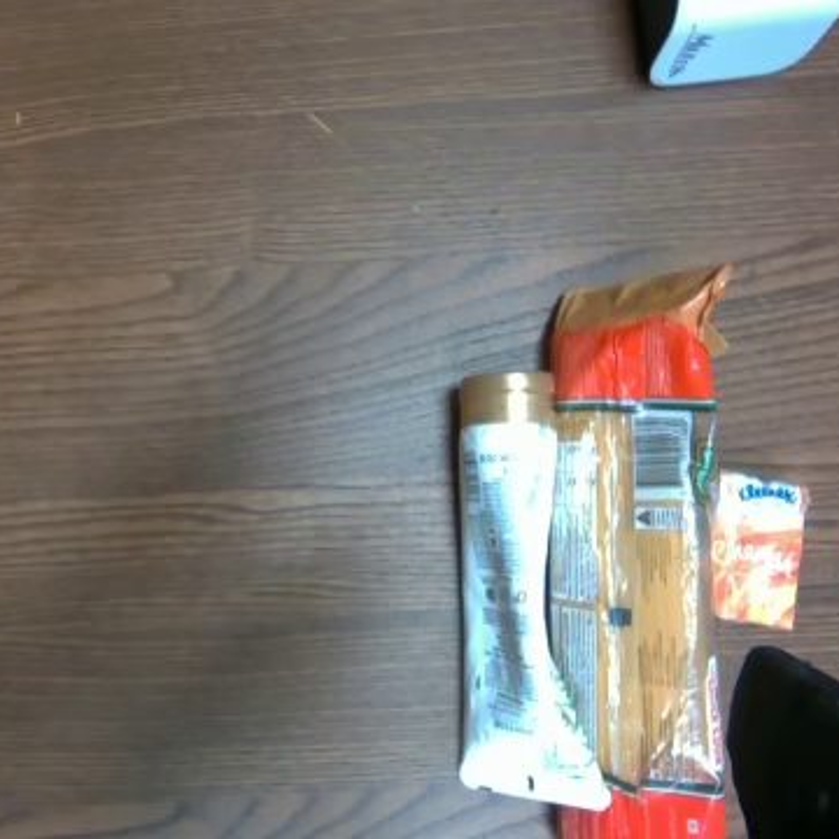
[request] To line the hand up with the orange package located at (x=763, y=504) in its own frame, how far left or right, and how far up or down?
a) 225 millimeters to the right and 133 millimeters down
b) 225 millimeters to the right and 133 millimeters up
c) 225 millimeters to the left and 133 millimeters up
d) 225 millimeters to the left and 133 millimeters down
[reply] a
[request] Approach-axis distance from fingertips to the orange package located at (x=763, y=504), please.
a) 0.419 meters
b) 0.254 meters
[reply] b
